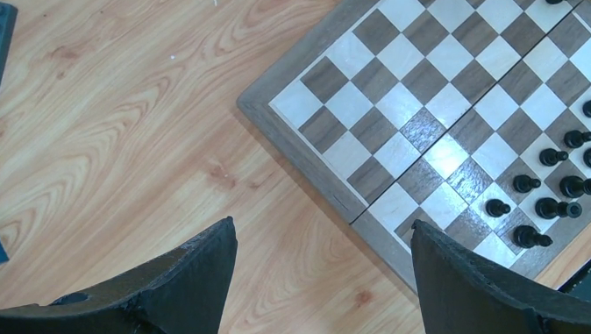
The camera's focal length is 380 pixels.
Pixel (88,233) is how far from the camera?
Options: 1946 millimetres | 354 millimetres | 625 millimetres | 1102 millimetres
354 millimetres
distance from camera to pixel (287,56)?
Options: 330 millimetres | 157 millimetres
330 millimetres
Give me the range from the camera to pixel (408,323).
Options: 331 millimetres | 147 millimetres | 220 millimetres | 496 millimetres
331 millimetres
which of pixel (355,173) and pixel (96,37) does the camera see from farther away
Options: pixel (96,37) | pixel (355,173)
pixel (96,37)
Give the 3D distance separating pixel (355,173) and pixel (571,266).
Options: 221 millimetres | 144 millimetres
221 millimetres
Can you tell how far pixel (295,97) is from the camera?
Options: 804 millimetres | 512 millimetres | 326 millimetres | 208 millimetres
326 millimetres
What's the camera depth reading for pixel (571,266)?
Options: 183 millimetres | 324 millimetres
324 millimetres
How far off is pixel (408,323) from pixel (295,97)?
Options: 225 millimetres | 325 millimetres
225 millimetres
